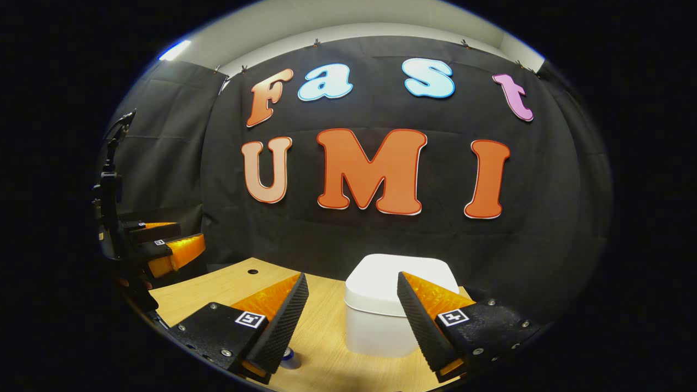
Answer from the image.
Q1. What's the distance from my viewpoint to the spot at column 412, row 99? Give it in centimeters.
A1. Approximately 45.0 centimeters.

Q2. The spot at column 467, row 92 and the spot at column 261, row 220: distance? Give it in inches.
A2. 39.0 inches or so.

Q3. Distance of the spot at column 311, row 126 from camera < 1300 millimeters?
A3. Yep

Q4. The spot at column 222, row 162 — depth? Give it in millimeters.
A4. Estimated at 671 millimeters.

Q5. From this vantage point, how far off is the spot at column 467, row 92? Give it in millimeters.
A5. Somewhere near 388 millimeters.

